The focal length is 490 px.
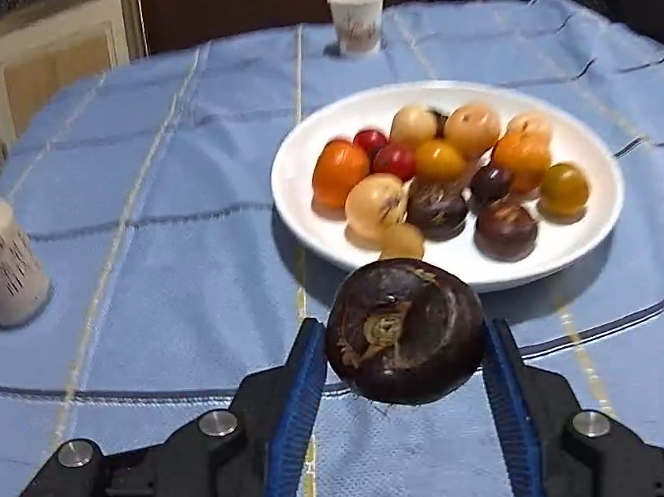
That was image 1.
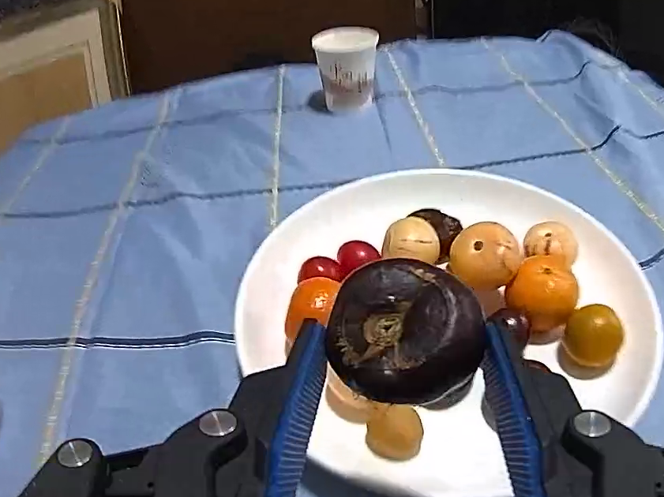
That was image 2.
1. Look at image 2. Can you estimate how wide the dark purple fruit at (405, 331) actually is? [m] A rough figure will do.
0.04m
